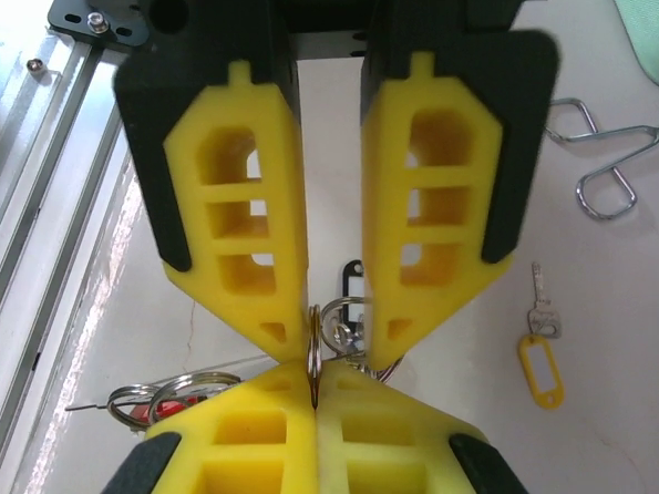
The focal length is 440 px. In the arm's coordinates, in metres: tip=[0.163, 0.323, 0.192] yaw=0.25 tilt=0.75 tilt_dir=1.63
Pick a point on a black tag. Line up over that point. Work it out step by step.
Black tag: at (350, 275)
Going straight down, the gripper lands at: (260, 360)
Offset right in the picture: about 0.056 m
Offset up in the picture: about 0.055 m
Picture right, in the arm's axes = (cos(yaw), sin(yaw)) = (cos(0.25), sin(0.25)) = (0.969, 0.247)
Picture up, in the arm's axes = (-sin(yaw), cos(yaw)) = (-0.247, 0.969)
Move = offset right * picture right + offset up * picture up = 0.056 * (0.969, 0.247) + 0.055 * (-0.247, 0.969) = (0.041, 0.067) m
Goal = tip + move = (0.163, 0.323) + (0.041, 0.067) = (0.204, 0.390) m
Distance to move = sqrt(0.041^2 + 0.067^2) = 0.079 m
Lined up before the move (within 0.02 m)? 0.079 >= 0.02, so no
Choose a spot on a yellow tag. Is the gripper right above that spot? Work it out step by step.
Yellow tag: at (541, 370)
Going straight down, the gripper lands at: (260, 360)
Offset right in the picture: about 0.185 m
Offset up in the picture: about -0.006 m
Picture right, in the arm's axes = (cos(yaw), sin(yaw)) = (cos(0.25), sin(0.25)) = (0.969, 0.247)
Picture up, in the arm's axes = (-sin(yaw), cos(yaw)) = (-0.247, 0.969)
Move = offset right * picture right + offset up * picture up = 0.185 * (0.969, 0.247) + (-0.006) * (-0.247, 0.969) = (0.181, 0.040) m
Goal = tip + move = (0.163, 0.323) + (0.181, 0.040) = (0.344, 0.363) m
Distance to move = sqrt(0.181^2 + 0.040^2) = 0.185 m
Lined up (within 0.02 m)? 0.185 >= 0.02, so no
